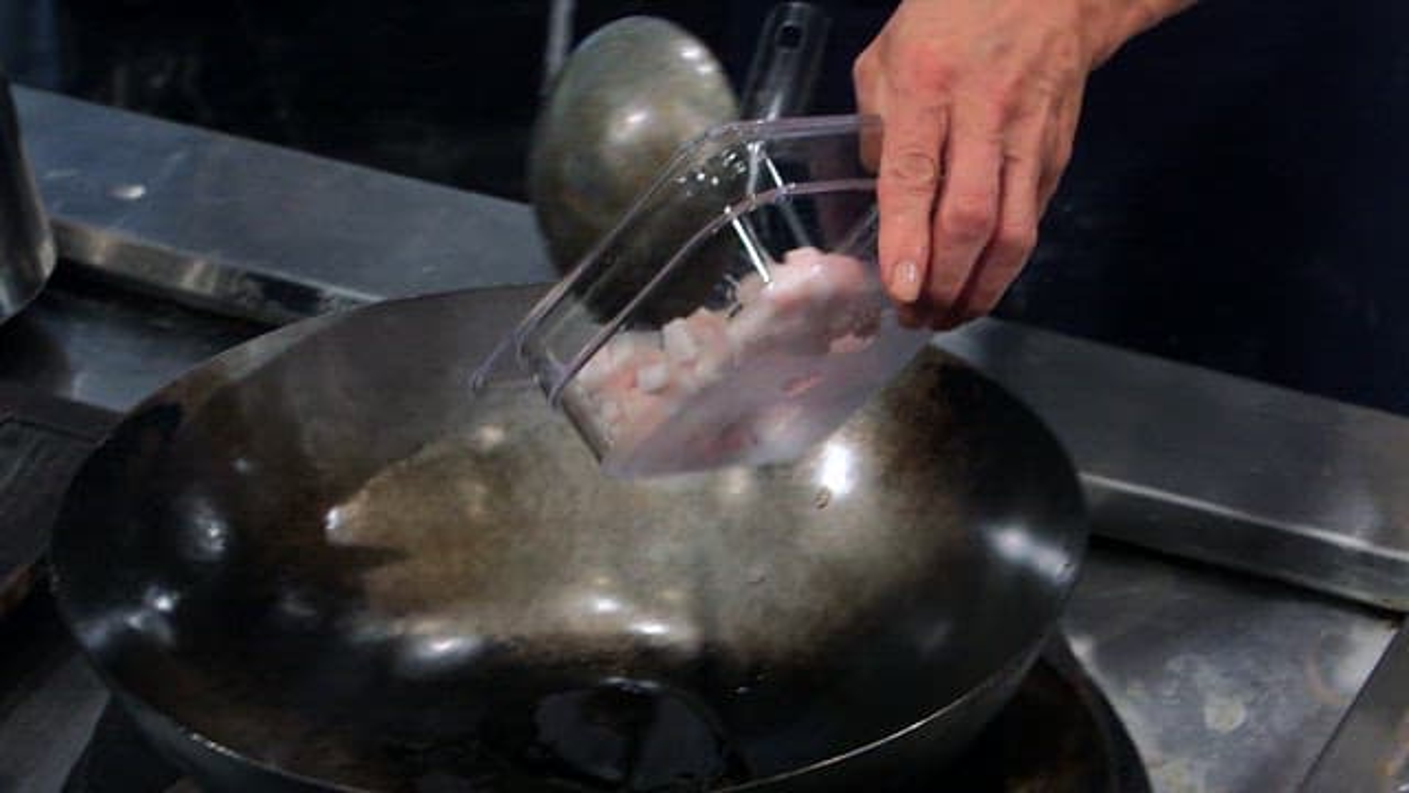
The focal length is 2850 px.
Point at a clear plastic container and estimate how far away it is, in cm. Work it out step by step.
Position in the image: (723, 307)
Edges: (582, 430), (877, 135)
Apparent size = √((877 − 582)² + (430 − 135)²) = 417 px
Physical size ≈ 15.0 cm
Depth = focal length × physical size ÷ apparent size = 2850 × 15.0 ÷ 417 = 102.5 cm
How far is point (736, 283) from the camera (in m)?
1.03
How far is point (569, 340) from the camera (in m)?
1.02
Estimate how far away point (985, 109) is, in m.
1.00
